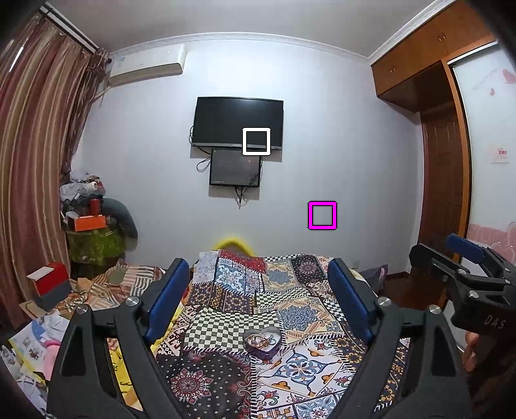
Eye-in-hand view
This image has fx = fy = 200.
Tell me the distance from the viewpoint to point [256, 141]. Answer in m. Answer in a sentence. Point [256, 141] is at a depth of 1.52m.
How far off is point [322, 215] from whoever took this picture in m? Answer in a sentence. Point [322, 215] is at a depth of 1.70m.
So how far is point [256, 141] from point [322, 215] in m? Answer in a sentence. Point [256, 141] and point [322, 215] are 0.85m apart.
